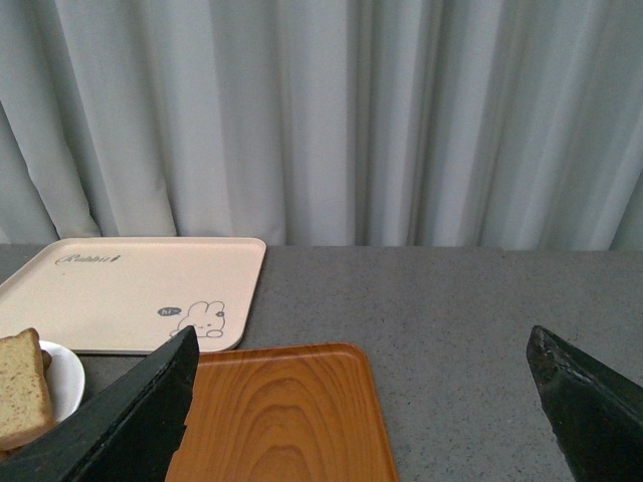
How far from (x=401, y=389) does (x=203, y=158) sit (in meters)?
0.443

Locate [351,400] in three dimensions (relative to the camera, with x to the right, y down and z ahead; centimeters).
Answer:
(3.0, 16.2, 41.8)

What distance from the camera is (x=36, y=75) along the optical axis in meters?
0.557

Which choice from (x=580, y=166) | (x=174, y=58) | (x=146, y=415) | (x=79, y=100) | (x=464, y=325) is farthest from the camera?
(x=580, y=166)

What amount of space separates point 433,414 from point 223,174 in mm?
456

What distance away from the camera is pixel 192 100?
57.6 cm

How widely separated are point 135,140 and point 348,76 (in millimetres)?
332

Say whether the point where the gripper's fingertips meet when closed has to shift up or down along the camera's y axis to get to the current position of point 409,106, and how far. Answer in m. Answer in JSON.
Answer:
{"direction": "up", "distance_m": 0.228}

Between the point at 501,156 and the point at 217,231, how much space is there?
0.498m

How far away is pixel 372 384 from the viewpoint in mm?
429

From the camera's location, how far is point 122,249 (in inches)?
27.39

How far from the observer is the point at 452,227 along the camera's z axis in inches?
27.32

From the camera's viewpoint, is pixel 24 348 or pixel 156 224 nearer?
pixel 24 348

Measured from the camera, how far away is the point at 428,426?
39.4 centimetres

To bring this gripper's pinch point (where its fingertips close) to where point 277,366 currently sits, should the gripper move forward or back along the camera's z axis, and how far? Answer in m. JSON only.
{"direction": "forward", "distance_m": 0.360}

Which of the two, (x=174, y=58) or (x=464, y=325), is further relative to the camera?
(x=174, y=58)

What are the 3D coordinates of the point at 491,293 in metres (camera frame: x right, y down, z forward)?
(0.247, 0.070, 0.580)

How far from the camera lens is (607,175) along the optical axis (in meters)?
0.639

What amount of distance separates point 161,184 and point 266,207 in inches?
6.96

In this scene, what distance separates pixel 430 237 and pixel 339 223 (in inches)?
6.78

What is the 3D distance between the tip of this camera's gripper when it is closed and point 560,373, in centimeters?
4.7

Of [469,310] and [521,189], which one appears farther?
[521,189]

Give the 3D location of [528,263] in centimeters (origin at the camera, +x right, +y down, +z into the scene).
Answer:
(33.8, 2.9, 65.0)

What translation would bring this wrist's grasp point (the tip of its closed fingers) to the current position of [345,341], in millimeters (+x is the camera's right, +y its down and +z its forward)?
(19, 92, 374)

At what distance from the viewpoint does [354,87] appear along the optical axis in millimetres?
580

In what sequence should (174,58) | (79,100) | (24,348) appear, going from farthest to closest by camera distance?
1. (79,100)
2. (174,58)
3. (24,348)

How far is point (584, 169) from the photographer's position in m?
0.654
